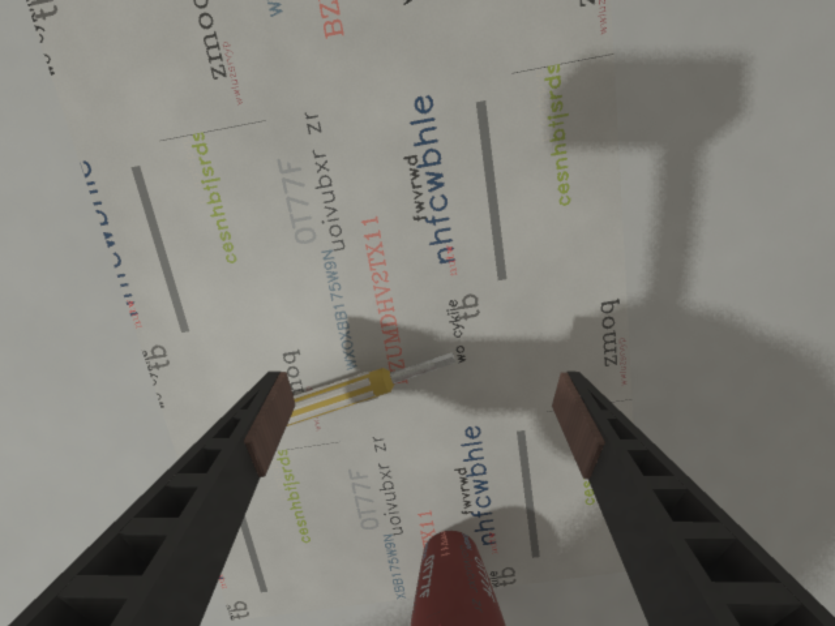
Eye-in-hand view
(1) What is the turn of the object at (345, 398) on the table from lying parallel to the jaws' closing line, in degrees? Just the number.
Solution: 19
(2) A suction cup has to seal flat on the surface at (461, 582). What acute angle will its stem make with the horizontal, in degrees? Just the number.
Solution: 8
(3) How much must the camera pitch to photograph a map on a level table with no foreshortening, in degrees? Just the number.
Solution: 11
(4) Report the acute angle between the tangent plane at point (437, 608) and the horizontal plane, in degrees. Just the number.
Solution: 83
